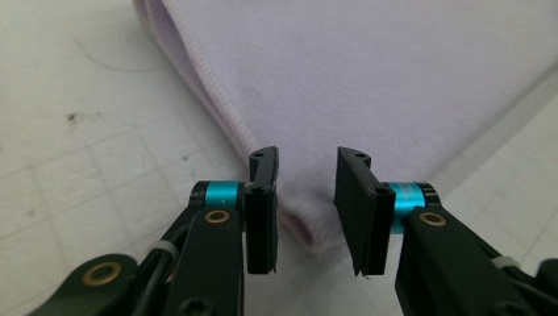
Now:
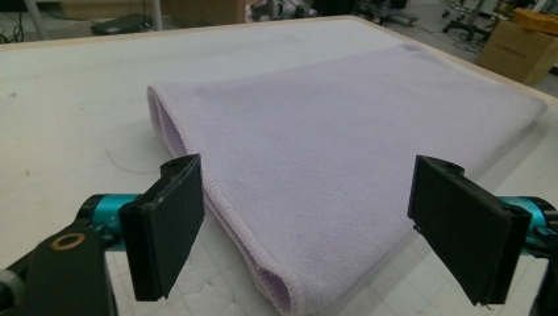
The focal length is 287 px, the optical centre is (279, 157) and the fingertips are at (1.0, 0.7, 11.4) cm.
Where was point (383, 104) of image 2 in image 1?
[419, 10]
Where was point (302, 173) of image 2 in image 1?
[325, 81]
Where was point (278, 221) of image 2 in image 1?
[298, 135]
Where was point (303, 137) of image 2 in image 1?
[325, 40]
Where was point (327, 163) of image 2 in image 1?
[354, 73]
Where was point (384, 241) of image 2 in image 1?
[427, 164]
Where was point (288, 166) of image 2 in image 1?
[310, 71]
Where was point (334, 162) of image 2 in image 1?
[363, 72]
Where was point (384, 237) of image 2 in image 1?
[426, 160]
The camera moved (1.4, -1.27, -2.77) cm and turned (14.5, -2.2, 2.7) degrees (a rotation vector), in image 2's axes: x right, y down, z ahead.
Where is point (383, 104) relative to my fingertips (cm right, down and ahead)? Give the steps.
Same point in image 1: (419, 10)
Lens distortion: small
With the camera's turn undone = (419, 10) rotated by (-14.5, 2.2, -2.7) degrees = (414, 85)
Shift in x = 414 − 383 = 31 px
Pixels from centre = 414 − 279 = 135 px
Depth = (focal length × move right − pixels from centre × move ahead) / shift = (287 × 1.4 − 135 × (-2.77)) / 31 = (401.8 − (-373.95)) / 31 = 775.75 / 31 = 25.0 cm
Right of the camera = (x − centre x) × depth / focal length = (383 − 279) × 25.0 / 287 = 9.1 cm
Down from the camera = (y − centre y) × depth / focal length = (104 − 157) × 25.0 / 287 = -4.6 cm
From the fingertips = (right, down, depth) − fingertips = (9.1, -4.6, 25.0) − (1.0, 0.7, 11.4) = (8.1, -5.3, 13.6) cm
Is that point where the fingertips would close? no
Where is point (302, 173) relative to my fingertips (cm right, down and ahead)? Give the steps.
Same point in image 1: (325, 81)
Lens distortion: small
With the camera's turn undone = (325, 81) rotated by (-14.5, 2.2, -2.7) degrees = (333, 153)
Shift in x = 333 − 302 = 31 px
Pixels from centre = 333 − 279 = 54 px
Depth = (focal length × move right − pixels from centre × move ahead) / shift = (287 × 1.4 − 54 × (-2.77)) / 31 = (401.8 − (-149.58)) / 31 = 551.38 / 31 = 17.8 cm
Right of the camera = (x − centre x) × depth / focal length = (302 − 279) × 17.8 / 287 = 1.4 cm
Down from the camera = (y − centre y) × depth / focal length = (173 − 157) × 17.8 / 287 = 1.0 cm
From the fingertips = (right, down, depth) − fingertips = (1.4, 1.0, 17.8) − (1.0, 0.7, 11.4) = (0.4, 0.3, 6.4) cm
Is that point where the fingertips would close? no
